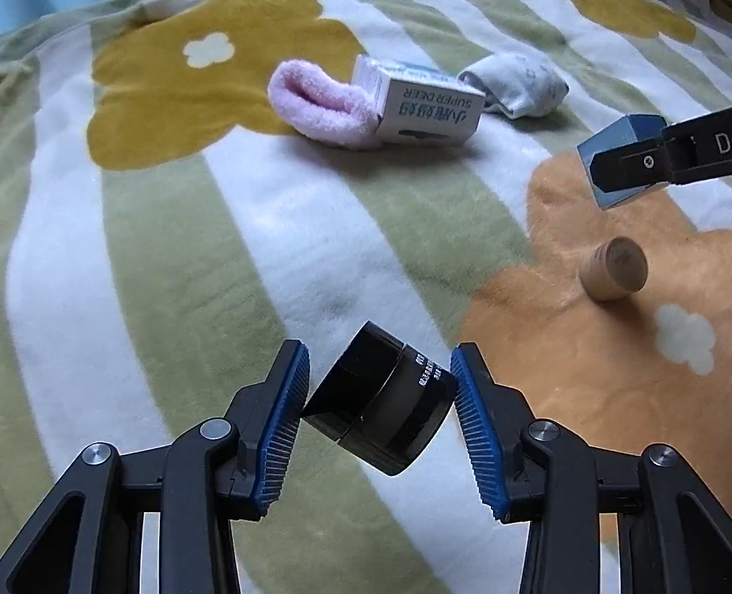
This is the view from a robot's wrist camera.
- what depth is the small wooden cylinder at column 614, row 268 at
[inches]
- Close to 7.7 in.
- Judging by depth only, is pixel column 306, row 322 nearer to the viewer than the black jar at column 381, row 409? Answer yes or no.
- no
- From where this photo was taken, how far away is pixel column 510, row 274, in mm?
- About 213 mm from the camera.
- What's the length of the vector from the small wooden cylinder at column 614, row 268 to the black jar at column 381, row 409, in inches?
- roughly 6.5 in
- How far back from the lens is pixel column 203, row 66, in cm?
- 28.6 cm, roughly.
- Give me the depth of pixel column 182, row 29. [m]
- Its depth is about 0.304 m.
